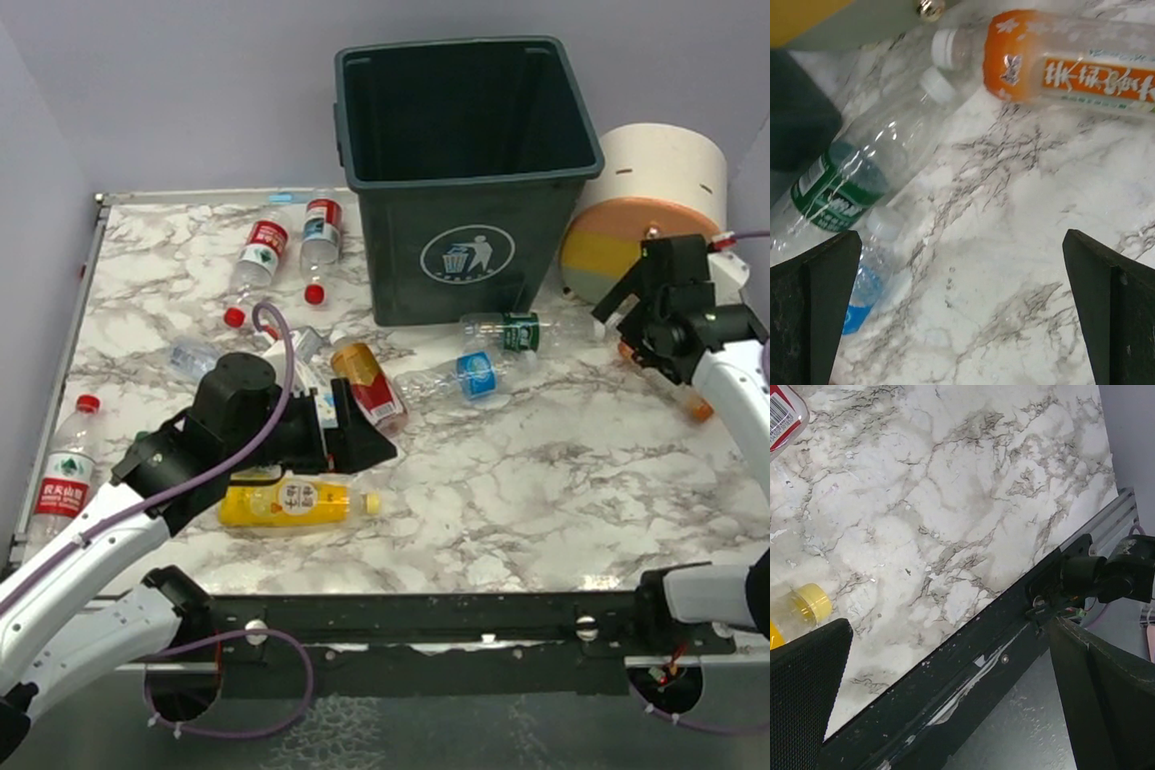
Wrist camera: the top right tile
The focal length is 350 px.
Question: What is the distance that the fingertips are from the orange bottle at pixel (x=1130, y=72)?
[A] 292 mm
[B] 152 mm
Answer: B

Question: How far does the hand need to go straight ahead to be even with the green-labelled bottle at pixel (x=849, y=185)?
[A] 163 mm
[B] 105 mm
Answer: B

Question: Quick one: lateral offset from the jaws to the green-labelled bottle at pixel (x=849, y=185)?
[A] 93 mm to the left
[B] 93 mm to the right
Answer: A

